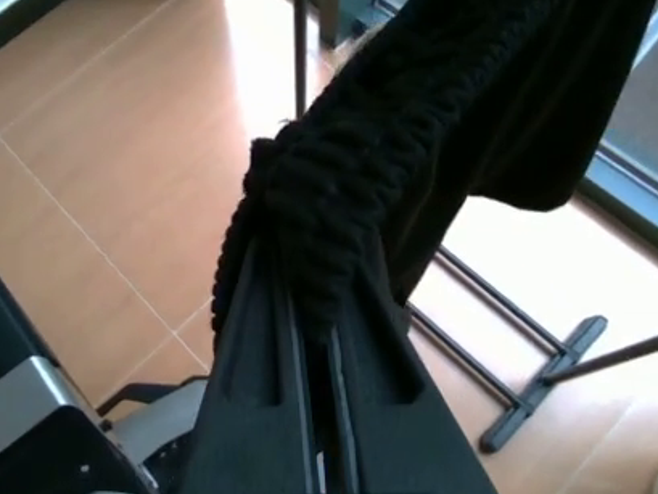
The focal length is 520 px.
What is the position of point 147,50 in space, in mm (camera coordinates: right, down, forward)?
(-543, -587, 1527)

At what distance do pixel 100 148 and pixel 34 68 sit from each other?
0.377 metres

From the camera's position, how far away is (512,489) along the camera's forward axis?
1.126m

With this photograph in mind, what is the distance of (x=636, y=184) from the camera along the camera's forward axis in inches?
52.42

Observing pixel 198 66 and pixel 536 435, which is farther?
pixel 198 66

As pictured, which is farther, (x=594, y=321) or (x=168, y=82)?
(x=168, y=82)

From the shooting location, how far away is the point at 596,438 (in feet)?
3.844

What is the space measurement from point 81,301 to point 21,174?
1.407 ft

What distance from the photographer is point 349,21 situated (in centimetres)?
148.6

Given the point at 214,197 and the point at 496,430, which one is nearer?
the point at 496,430

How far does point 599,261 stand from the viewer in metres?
1.319

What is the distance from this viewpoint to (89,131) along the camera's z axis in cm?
141.9

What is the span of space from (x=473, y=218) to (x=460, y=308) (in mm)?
235

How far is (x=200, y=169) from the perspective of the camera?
1.384m

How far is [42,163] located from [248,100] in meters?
0.601

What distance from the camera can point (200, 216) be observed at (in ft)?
4.372

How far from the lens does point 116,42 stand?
153.4cm

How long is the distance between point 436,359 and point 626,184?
2.017 ft

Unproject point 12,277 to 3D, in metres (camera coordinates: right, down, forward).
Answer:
(-0.815, 0.078, 1.255)

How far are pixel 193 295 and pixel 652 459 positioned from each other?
3.454ft

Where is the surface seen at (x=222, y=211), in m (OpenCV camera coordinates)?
(-0.276, -0.091, 1.341)
